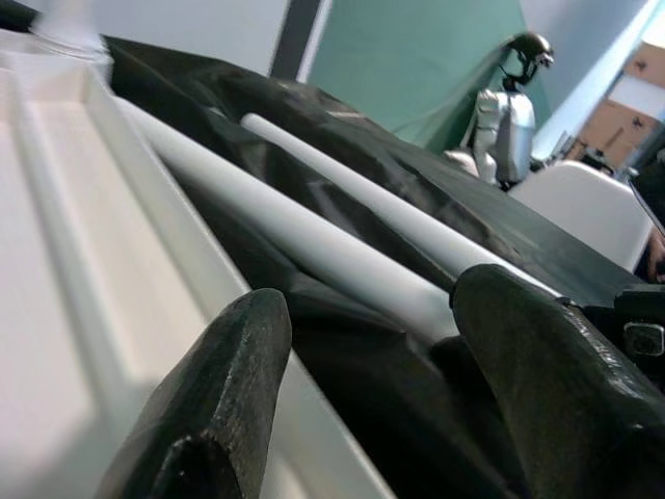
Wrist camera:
nearer of pixel (239,301) and pixel (635,387): pixel (635,387)
nearer of pixel (399,269) and pixel (80,427): pixel (80,427)
nearer of pixel (342,36) and pixel (547,456): pixel (547,456)
pixel (251,396) z distance from camera: 0.071 m
